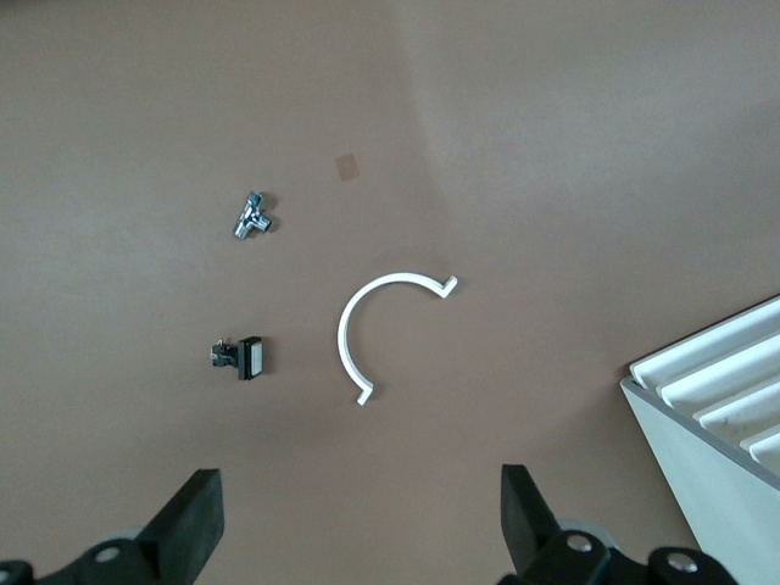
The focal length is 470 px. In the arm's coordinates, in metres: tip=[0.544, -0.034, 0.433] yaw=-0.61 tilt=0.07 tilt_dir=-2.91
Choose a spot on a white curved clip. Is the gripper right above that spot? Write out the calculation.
White curved clip: pixel (402, 277)
Where the gripper would land: (400, 299)
Error right in the image ~ 0.003 m
Error up in the image ~ 0.029 m
Image right, in the arm's axes = (cos(yaw), sin(yaw)) = (cos(-0.61), sin(-0.61)) = (0.820, -0.573)
Image up, in the arm's axes = (-sin(yaw), cos(yaw)) = (0.573, 0.820)
Move = error right * image right + error up * image up = 0.003 * (0.820, -0.573) + 0.029 * (0.573, 0.820) = (0.019, 0.022) m
Target = tip + move = (0.544, -0.034) + (0.019, 0.022) = (0.563, -0.012) m
Length of the move = sqrt(0.019**2 + 0.022**2) = 0.029 m
Lined up (within 0.02 m)? 0.029 >= 0.02, so no
